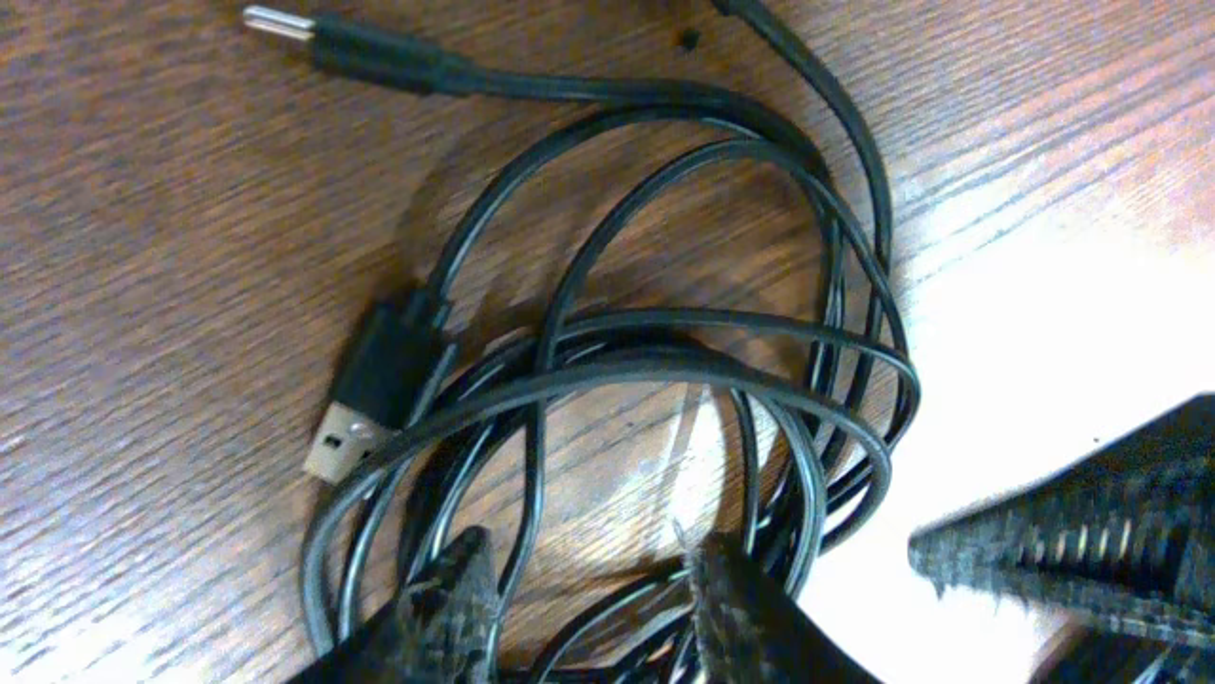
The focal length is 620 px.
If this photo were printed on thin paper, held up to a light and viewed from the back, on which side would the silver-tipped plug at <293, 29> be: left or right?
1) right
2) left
1
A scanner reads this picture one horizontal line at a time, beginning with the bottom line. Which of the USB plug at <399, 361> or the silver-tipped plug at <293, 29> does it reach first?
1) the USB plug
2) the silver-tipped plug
1
